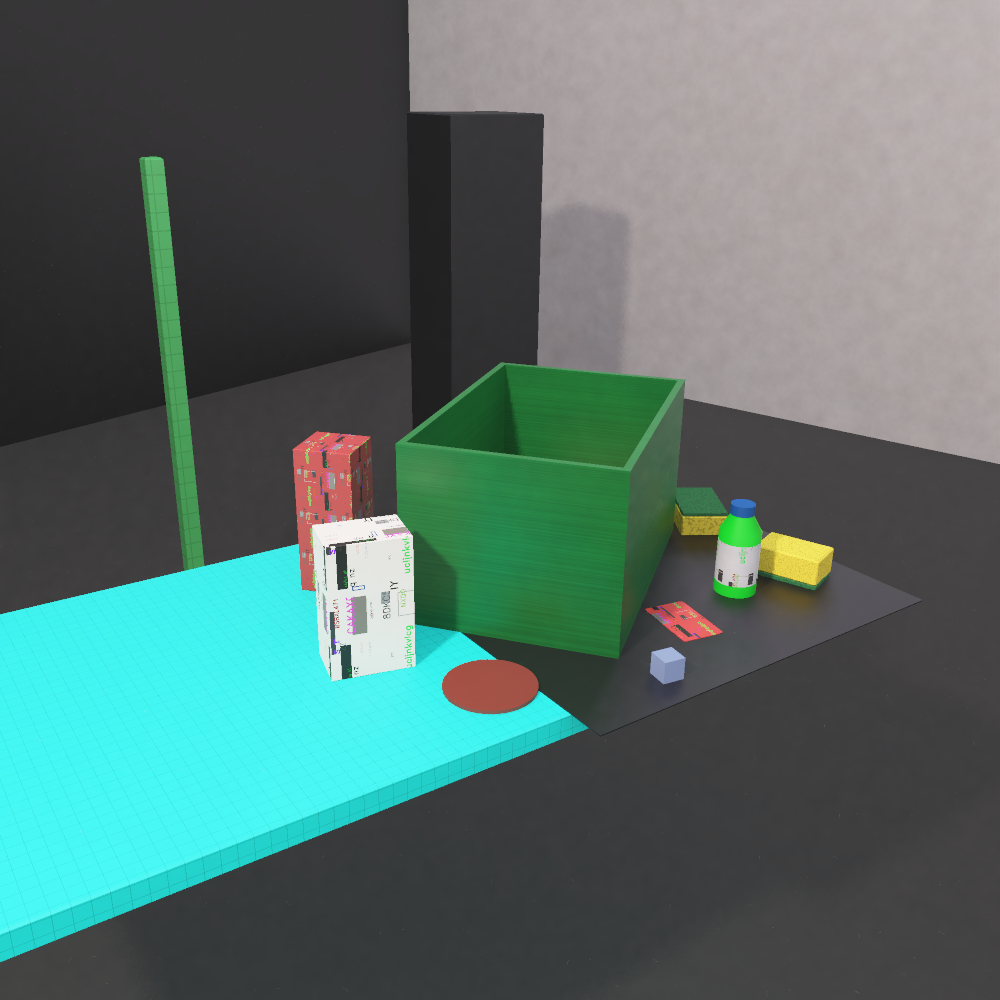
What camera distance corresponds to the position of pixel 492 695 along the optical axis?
1077 mm

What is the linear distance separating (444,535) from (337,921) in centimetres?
96.8

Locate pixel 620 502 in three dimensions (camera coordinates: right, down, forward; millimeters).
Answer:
(125, 3, 1091)

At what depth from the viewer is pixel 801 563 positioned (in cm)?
131.7

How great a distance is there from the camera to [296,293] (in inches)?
200.05

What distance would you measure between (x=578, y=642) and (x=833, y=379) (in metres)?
3.535

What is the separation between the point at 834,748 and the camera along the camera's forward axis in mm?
2306

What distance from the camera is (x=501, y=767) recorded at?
222.7cm

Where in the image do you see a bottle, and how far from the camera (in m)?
(738, 551), 1.274 m

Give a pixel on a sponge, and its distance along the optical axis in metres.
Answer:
[794, 561], 1.322 metres

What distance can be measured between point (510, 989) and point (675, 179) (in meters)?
3.695

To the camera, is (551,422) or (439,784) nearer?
(439,784)

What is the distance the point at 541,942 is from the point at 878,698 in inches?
44.63

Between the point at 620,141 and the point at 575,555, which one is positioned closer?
the point at 575,555

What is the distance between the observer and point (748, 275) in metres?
4.488

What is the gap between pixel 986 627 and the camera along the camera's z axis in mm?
2833

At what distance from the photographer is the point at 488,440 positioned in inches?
56.83

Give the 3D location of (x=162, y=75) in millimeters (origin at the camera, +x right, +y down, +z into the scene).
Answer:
(-1367, -1720, 4256)

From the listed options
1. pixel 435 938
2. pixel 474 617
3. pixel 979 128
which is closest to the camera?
pixel 474 617
